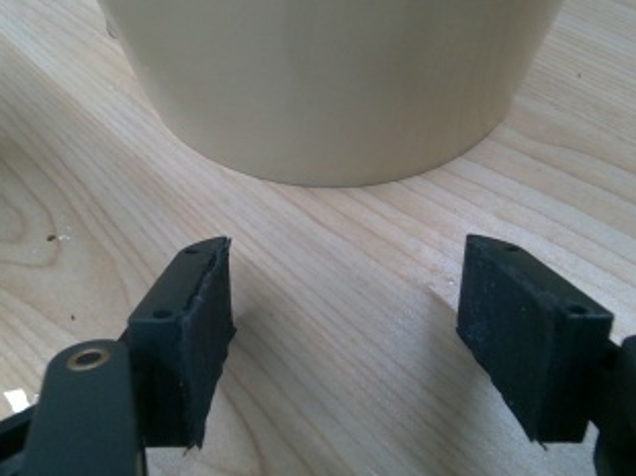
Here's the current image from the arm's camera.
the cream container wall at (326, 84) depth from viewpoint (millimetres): 97
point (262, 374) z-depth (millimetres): 102
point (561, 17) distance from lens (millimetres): 173
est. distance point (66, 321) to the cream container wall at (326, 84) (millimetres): 84
